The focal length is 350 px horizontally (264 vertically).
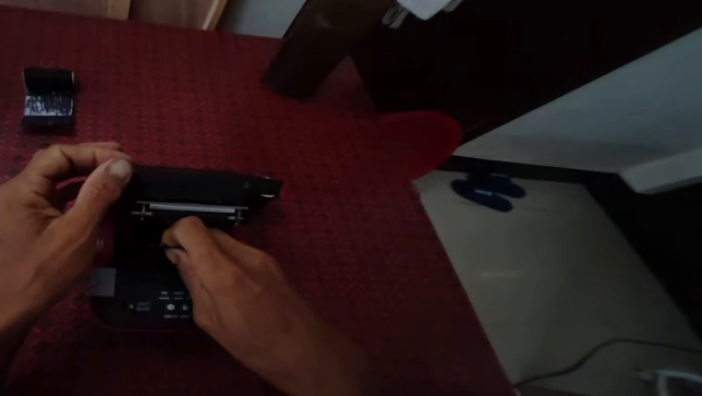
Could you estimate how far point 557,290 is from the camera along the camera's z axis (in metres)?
2.015

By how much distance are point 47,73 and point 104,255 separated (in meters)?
0.336

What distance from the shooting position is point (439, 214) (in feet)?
6.102

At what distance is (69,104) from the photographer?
0.333 m

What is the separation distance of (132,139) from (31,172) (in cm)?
24.0

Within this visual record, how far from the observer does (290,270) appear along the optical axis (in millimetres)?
393

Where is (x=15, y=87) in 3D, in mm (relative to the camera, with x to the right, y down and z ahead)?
(-381, -186, 306)

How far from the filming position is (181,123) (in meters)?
0.415

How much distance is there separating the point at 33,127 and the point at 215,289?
341 mm

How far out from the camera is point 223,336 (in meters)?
0.189

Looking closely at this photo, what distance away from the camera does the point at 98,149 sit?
178 mm

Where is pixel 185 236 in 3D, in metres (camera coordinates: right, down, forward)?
(-0.090, 0.031, 0.194)

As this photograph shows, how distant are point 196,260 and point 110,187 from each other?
0.075 m

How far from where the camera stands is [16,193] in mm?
133

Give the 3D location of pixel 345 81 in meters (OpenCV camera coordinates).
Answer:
(-0.011, -0.250, 0.639)

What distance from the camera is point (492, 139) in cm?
176.8

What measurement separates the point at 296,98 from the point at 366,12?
0.153m
